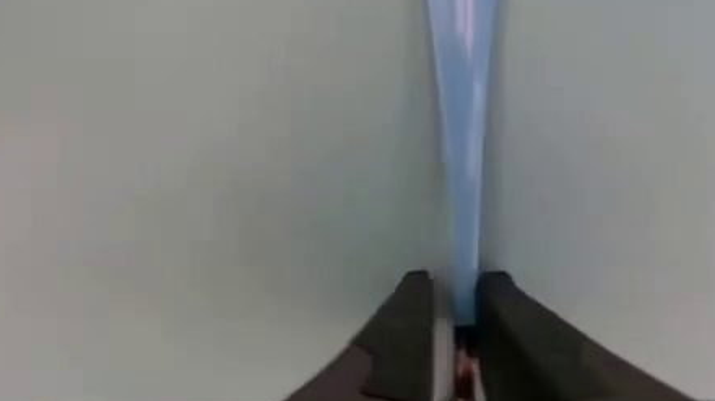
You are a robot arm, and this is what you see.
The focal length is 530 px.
depth from camera for the light-blue handle at column 462, row 306
(in mm)

95

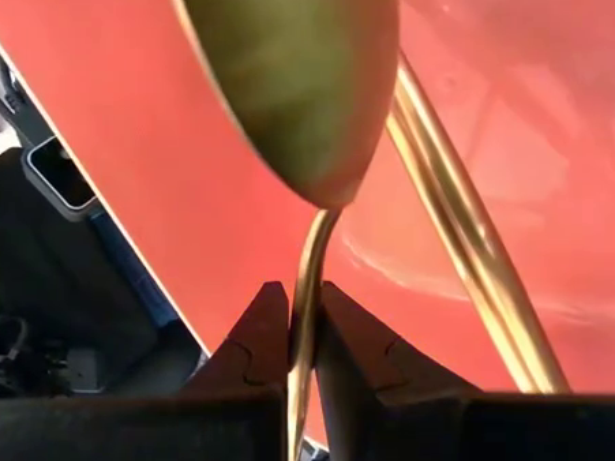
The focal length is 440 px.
depth from camera for the spot at pixel column 97, row 321
(in mm)

533

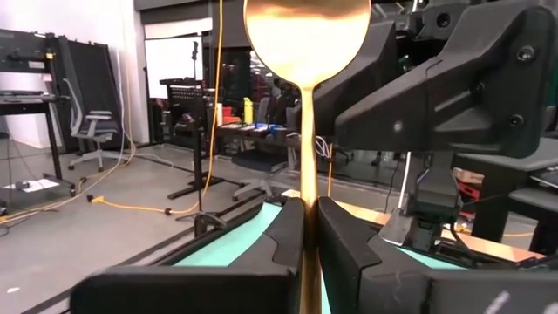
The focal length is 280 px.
depth from camera for the gold spoon at column 305, row 35
(in mm)

114

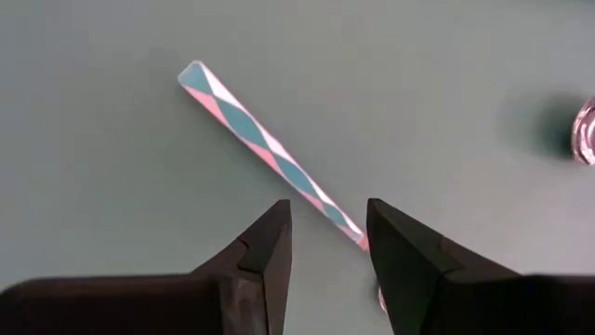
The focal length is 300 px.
depth from camera for the pink-and-teal handle at column 256, row 143
(in mm)

119

